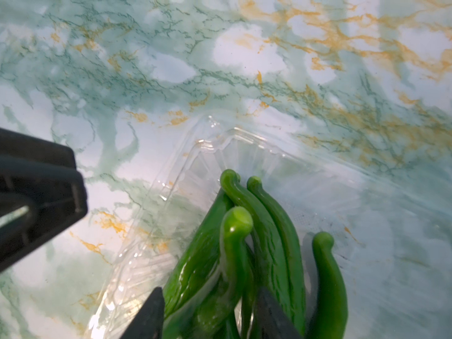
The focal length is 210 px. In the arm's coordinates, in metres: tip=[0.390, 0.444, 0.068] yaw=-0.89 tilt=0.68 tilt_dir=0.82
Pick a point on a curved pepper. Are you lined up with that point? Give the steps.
Curved pepper: at (191, 325)
Going straight down, the gripper lands at: (208, 289)
Gap right in the image ≈ -0.009 m
Gap up in the image ≈ -0.019 m
Image right, in the arm's axes = (cos(yaw), sin(yaw)) = (cos(-0.89), sin(-0.89)) = (0.629, -0.777)
Image up, in the arm's axes = (-sin(yaw), cos(yaw)) = (0.777, 0.629)
Move = gap right × image right + gap up × image up = -0.009 × (0.629, -0.777) + (-0.019) × (0.777, 0.629) = (-0.020, -0.005) m
Target = tip + move = (0.390, 0.444) + (-0.020, -0.005) = (0.370, 0.439) m
Length of the move = √((-0.020)² + (-0.005)²) = 0.021 m
Lined up (within 0.02 m)? 0.021 ≥ 0.02, so no
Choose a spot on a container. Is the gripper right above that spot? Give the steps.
Container: at (407, 248)
Going straight down, the gripper lands at: (208, 289)
Gap right in the image ≈ 0.127 m
Gap up in the image ≈ 0.018 m
Image right, in the arm's axes = (cos(yaw), sin(yaw)) = (cos(-0.89), sin(-0.89)) = (0.629, -0.777)
Image up, in the arm's axes = (-sin(yaw), cos(yaw)) = (0.777, 0.629)
Move = gap right × image right + gap up × image up = 0.127 × (0.629, -0.777) + 0.018 × (0.777, 0.629) = (0.094, -0.087) m
Target = tip + move = (0.390, 0.444) + (0.094, -0.087) = (0.484, 0.357) m
Length of the move = √(0.094² + (-0.087)²) = 0.128 m
Lined up (within 0.02 m)? 0.128 ≥ 0.02, so no
